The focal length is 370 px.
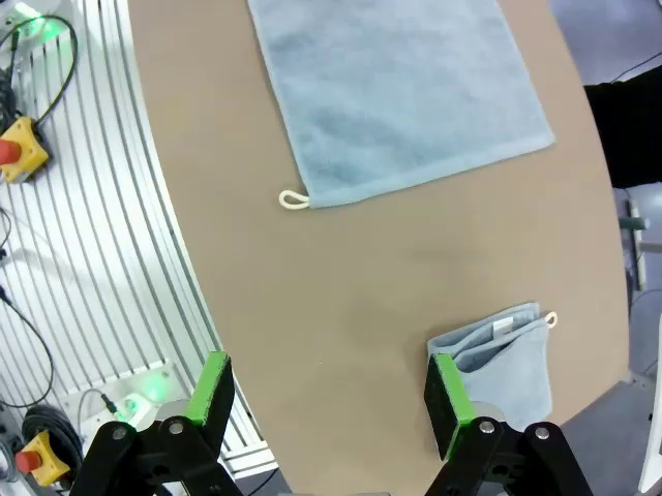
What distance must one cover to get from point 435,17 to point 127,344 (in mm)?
637

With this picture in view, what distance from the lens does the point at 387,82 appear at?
39.5cm

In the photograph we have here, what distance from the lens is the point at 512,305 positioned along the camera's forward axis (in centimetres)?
44.5

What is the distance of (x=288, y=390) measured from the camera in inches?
16.05

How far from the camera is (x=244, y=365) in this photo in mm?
397

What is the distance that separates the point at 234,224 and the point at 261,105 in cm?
13.2

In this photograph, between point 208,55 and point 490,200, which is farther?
point 490,200

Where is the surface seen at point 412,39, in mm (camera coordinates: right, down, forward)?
(96, -262, 395)

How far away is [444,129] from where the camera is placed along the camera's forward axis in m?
0.410

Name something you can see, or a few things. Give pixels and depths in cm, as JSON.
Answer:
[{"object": "white label", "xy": [504, 327], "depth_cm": 43.8}]

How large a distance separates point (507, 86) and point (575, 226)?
8.58 inches

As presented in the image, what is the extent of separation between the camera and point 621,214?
4.961 ft

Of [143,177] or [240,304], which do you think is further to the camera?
[143,177]

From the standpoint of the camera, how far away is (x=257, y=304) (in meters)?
0.394

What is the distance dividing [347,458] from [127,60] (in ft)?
2.153

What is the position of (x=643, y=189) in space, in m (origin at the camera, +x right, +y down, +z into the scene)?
(1.728, -0.370, 1.536)

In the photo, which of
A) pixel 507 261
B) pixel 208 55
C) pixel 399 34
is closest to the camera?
pixel 208 55

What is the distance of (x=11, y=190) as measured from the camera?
17.75 inches
